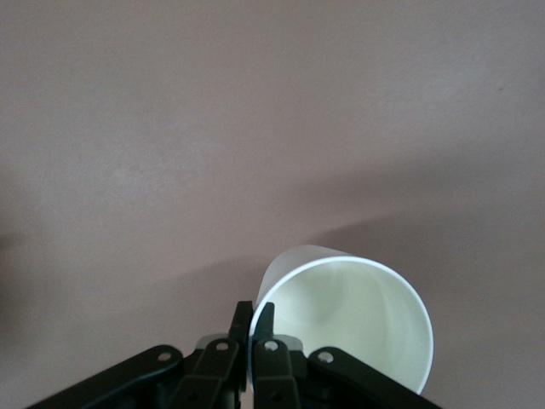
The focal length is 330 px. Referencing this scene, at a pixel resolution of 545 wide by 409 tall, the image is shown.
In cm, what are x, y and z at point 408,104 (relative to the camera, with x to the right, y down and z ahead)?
(11.6, -9.1, 28.7)

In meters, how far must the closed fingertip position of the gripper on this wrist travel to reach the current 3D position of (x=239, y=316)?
0.024

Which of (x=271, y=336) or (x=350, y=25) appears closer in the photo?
(x=271, y=336)

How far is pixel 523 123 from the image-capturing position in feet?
0.952

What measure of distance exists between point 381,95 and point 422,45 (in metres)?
0.055

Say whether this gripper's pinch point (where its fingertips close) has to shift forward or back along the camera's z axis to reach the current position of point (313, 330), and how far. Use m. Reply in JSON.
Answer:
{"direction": "forward", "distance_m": 0.045}

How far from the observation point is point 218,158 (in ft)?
0.947

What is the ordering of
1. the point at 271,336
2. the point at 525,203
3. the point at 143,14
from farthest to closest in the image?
the point at 525,203 > the point at 143,14 > the point at 271,336

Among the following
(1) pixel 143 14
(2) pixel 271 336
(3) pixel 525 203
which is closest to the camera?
(2) pixel 271 336

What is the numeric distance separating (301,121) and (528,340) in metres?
0.297

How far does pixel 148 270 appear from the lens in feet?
0.976

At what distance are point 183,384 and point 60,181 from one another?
0.266 metres

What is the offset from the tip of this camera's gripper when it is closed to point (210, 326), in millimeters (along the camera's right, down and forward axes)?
(-49, 47, 140)

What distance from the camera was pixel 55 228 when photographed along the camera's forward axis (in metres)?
0.292

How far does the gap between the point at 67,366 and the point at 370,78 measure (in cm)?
38.0

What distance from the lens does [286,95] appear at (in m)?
0.284

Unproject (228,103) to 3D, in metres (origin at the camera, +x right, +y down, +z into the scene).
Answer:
(-0.040, -0.090, 0.284)

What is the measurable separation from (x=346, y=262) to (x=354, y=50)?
0.186 meters

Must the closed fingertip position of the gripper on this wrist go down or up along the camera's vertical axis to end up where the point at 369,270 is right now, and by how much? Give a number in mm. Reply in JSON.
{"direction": "up", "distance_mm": 26}

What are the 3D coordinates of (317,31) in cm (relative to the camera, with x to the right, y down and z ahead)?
(3.6, -15.0, 27.9)

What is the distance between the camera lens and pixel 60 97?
281 millimetres

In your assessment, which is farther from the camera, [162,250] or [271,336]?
[162,250]

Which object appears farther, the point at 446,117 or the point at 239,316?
the point at 446,117

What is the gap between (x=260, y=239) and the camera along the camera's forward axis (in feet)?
0.972

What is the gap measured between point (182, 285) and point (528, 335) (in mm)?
328

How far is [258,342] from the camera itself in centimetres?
12.3

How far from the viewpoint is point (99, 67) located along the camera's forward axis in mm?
279
